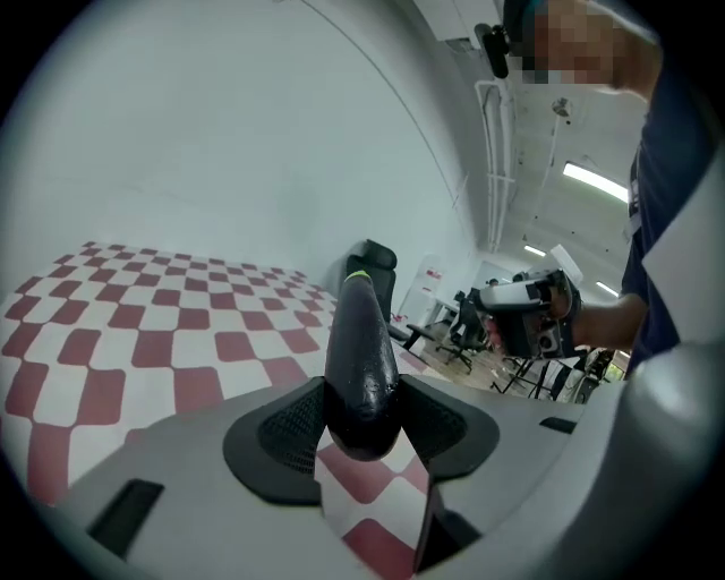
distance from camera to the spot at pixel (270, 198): 62.8 centimetres
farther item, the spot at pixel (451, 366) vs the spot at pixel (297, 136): The spot at pixel (451, 366)
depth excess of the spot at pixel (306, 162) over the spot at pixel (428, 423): 57.1 centimetres
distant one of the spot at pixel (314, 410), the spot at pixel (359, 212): The spot at pixel (359, 212)
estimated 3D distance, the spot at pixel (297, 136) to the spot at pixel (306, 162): 12.3 centimetres
